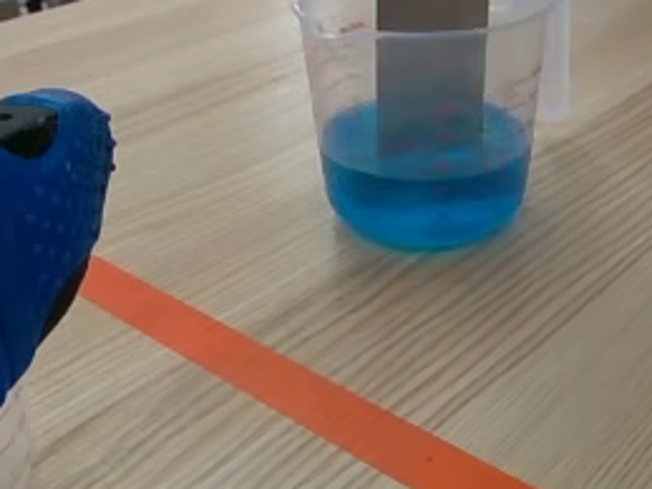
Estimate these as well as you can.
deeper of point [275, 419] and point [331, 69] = point [331, 69]
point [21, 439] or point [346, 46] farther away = point [346, 46]
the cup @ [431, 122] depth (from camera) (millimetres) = 326
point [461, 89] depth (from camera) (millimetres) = 319
